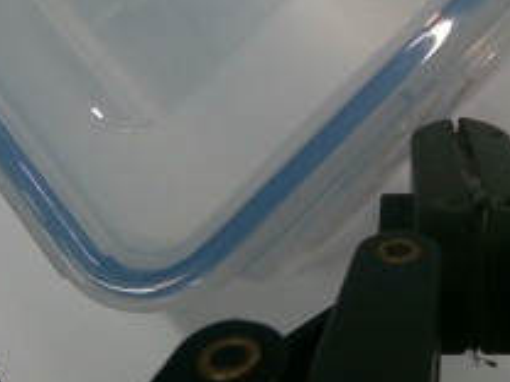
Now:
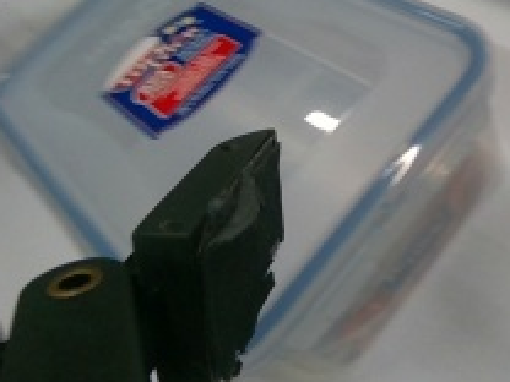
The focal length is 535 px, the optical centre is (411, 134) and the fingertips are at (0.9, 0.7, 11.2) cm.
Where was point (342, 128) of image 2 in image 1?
out of view
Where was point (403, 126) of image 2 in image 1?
out of view
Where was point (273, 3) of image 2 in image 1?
out of view
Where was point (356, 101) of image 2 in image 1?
out of view
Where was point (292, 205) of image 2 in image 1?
[266, 62]
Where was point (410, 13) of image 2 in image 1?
out of view
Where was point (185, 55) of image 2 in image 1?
out of view
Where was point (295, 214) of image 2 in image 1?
[268, 80]
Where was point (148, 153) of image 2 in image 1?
out of view
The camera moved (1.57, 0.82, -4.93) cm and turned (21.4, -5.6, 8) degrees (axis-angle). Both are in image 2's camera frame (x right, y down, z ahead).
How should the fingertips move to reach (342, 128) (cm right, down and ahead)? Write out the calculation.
Same point in image 1: out of view, so can't triangulate
Depth by eye: about 15.2 cm
Right of the camera = (x - centre x) * depth / focal length = (342 - 411) * 15.2 / 535 = -2.0 cm
Down from the camera = (y - centre y) * depth / focal length = (128 - 134) * 15.2 / 535 = -0.2 cm
From the fingertips = (right, down, depth) - fingertips = (-2.0, -0.2, 15.2) - (0.9, 0.7, 11.2) = (-2.9, -0.9, 4.0) cm
Between the fingers? no
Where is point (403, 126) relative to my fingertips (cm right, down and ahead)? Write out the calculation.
Same point in image 1: out of view, so can't triangulate
Depth by eye: about 14.7 cm
Right of the camera = (x - centre x) * depth / focal length = (403 - 411) * 14.7 / 535 = -0.2 cm
Down from the camera = (y - centre y) * depth / focal length = (126 - 134) * 14.7 / 535 = -0.2 cm
From the fingertips = (right, down, depth) - fingertips = (-0.2, -0.2, 14.7) - (0.9, 0.7, 11.2) = (-1.1, -0.9, 3.5) cm
Between the fingers? no
